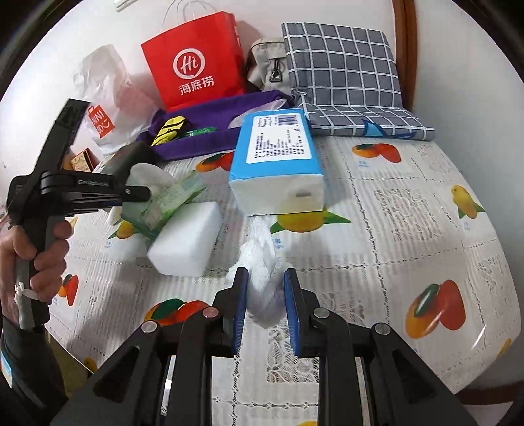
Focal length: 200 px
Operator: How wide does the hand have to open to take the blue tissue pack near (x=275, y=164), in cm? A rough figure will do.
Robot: 9cm
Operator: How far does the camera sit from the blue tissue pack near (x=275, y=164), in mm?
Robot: 185mm
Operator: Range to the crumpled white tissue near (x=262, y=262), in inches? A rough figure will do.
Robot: 5in
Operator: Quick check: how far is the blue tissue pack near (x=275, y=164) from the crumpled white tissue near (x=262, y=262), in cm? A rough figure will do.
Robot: 10cm
